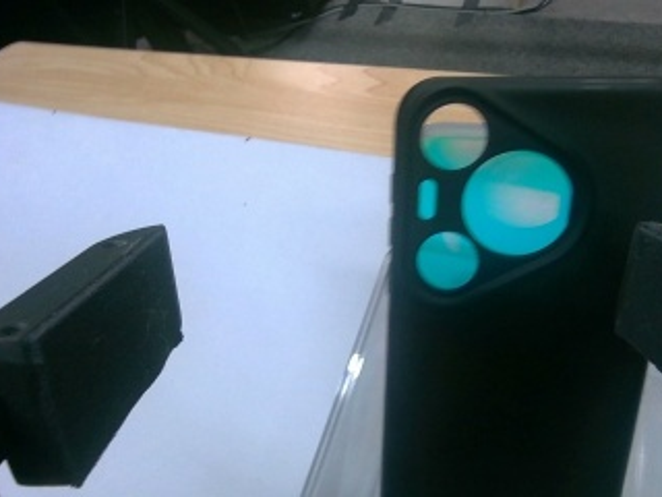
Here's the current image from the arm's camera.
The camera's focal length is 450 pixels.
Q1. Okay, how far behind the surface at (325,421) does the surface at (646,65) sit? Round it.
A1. around 34 inches

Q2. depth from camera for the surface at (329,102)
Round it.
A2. around 14 inches

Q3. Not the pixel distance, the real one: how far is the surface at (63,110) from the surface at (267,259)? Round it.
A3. around 12 inches

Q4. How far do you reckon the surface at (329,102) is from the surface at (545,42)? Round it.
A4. around 45 inches

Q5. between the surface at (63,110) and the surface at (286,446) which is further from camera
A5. the surface at (63,110)

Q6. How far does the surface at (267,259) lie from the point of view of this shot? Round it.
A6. around 10 inches

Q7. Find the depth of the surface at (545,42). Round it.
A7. around 48 inches

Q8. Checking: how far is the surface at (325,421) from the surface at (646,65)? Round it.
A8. around 51 inches

